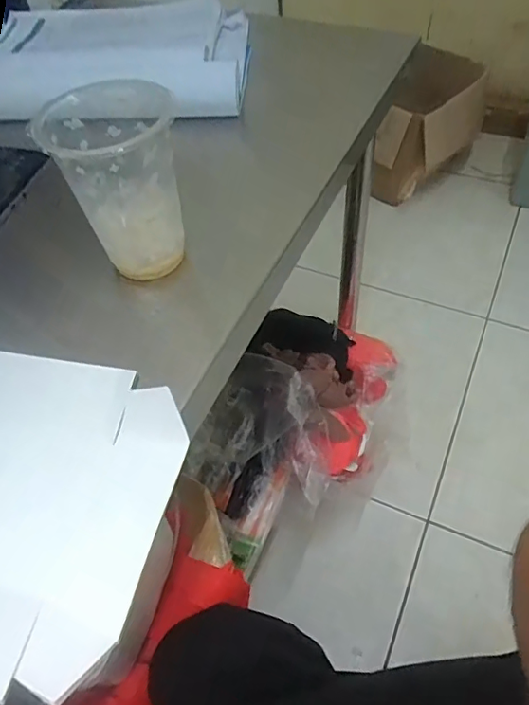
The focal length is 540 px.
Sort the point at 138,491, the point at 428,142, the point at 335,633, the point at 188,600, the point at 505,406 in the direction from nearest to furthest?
1. the point at 138,491
2. the point at 188,600
3. the point at 335,633
4. the point at 505,406
5. the point at 428,142

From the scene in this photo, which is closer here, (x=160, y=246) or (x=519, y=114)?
(x=160, y=246)

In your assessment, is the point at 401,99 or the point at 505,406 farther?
the point at 401,99

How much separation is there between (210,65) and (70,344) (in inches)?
23.11

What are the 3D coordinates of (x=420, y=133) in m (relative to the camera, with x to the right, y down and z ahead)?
(0.484, -0.681, 1.674)

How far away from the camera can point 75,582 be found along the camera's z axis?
0.281 meters

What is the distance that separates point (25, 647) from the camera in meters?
0.258

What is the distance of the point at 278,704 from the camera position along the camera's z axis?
38.7 centimetres

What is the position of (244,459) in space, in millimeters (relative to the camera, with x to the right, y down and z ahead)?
(-29, 150, 760)

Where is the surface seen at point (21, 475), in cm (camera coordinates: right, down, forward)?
(-14.4, 7.3, 32.0)

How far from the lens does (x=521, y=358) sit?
1455 mm

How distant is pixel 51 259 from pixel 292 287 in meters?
0.892

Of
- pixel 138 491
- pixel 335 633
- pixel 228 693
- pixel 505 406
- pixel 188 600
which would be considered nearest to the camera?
pixel 138 491

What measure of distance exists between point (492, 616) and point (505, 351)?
2.338 feet

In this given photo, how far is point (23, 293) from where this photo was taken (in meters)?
0.947

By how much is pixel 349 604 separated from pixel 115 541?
32.92 inches

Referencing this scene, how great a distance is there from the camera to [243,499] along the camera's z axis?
81.9 cm

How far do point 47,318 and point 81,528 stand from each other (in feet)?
2.474

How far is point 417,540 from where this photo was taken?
43.02 inches

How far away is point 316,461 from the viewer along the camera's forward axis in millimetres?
787

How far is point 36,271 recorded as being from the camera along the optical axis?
3.139ft

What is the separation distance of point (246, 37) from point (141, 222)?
0.464 m
